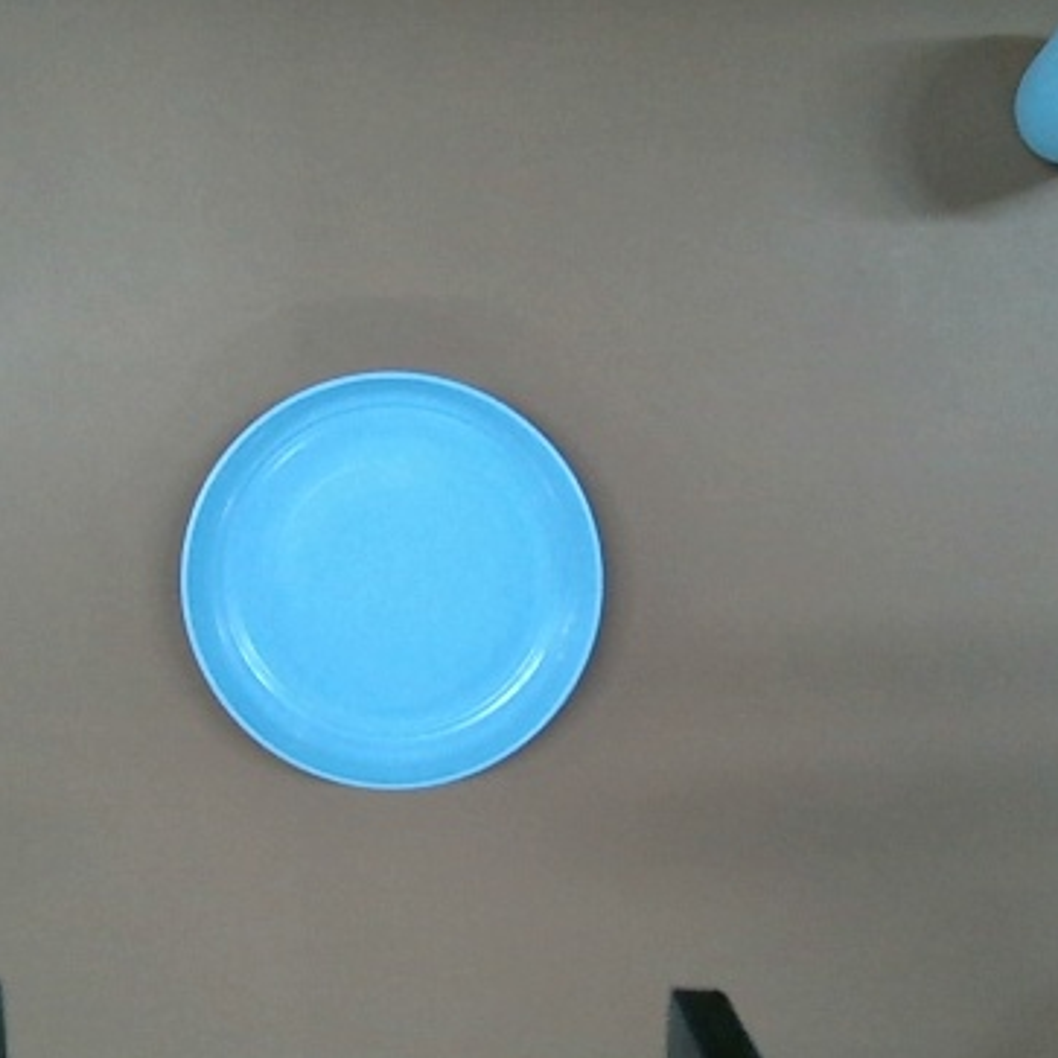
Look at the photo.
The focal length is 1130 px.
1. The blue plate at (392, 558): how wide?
~20.0 centimeters.
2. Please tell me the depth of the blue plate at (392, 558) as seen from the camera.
~54.9 centimeters.
